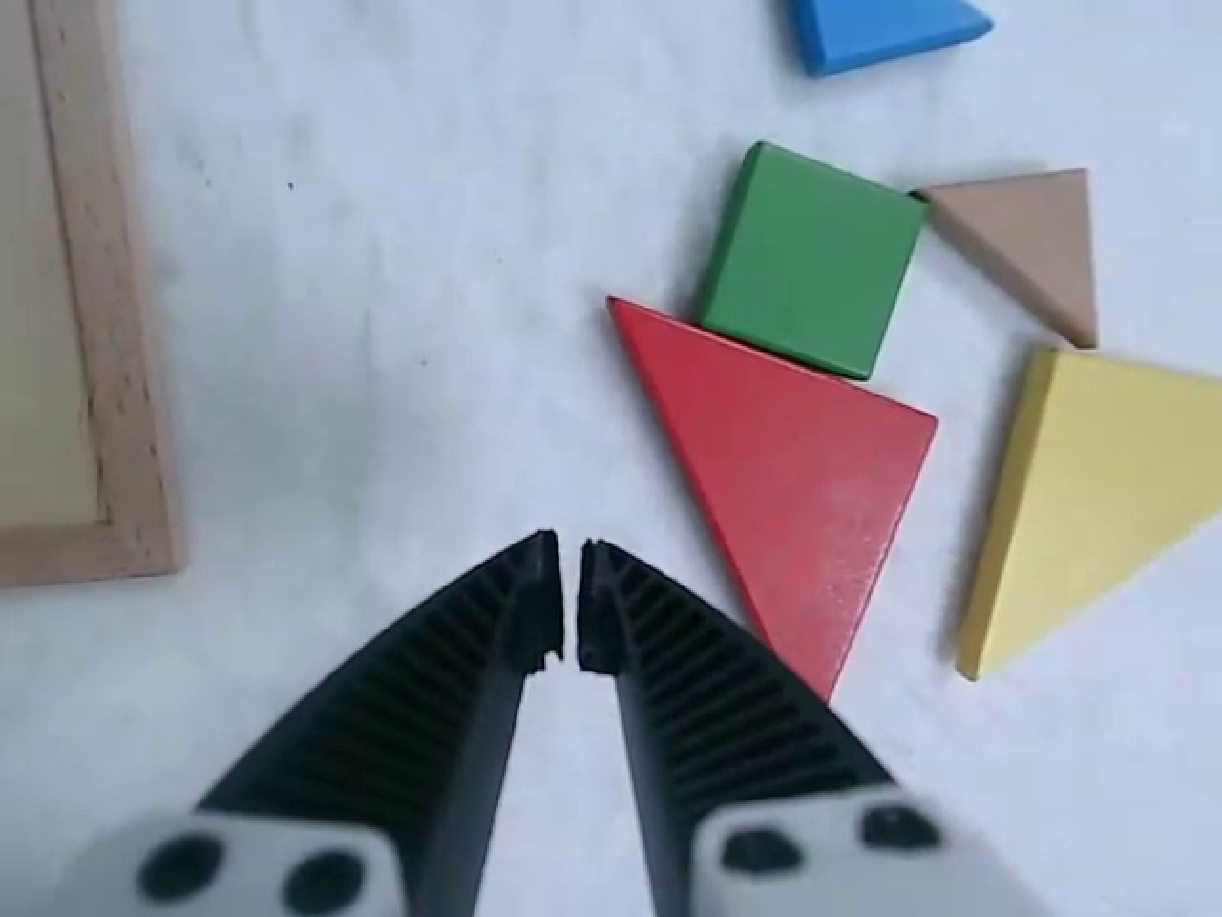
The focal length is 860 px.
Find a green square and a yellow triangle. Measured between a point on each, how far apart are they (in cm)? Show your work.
Green square: at (812, 258), depth ≈ 16.1 cm
Yellow triangle: at (1089, 480), depth ≈ 17.4 cm
Difference across the image ≈ 7.2 cm
Depth difference = 17.4 − 16.1 = 1.3 cm
Distance = √(difference across the image² + depth difference²) = √(7.2² + 1.3²) = 7.3 cm
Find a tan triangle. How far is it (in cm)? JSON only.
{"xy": [1032, 230], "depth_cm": 16.7}
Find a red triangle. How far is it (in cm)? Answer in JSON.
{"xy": [793, 469], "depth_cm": 16.5}
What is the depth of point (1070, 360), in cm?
17.1
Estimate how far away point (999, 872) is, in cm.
7.3
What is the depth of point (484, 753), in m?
0.098
